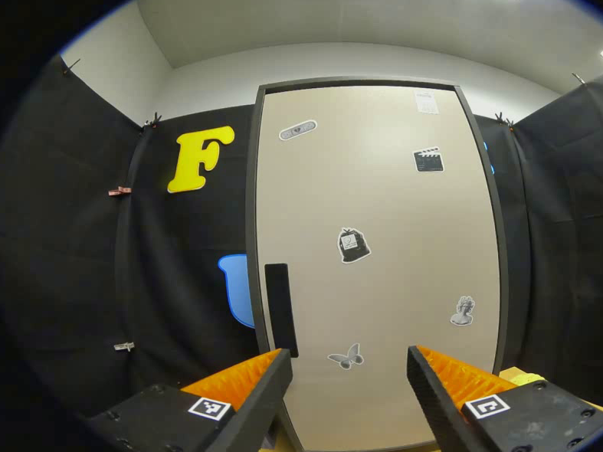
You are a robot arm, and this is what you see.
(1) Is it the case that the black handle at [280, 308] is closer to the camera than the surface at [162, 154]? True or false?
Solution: true
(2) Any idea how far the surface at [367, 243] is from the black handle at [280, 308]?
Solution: Somewhere around 16.2 cm.
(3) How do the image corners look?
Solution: Darkened, especially on the left.
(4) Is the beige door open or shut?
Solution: It looks shut.
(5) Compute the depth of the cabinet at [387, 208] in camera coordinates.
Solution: 33.2 cm, roughly.
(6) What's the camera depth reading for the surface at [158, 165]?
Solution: Its depth is about 93.8 cm.
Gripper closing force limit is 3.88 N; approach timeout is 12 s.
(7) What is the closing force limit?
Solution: The closing force limit is 3.88 N.
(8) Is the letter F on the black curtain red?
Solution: No, it's yellow.
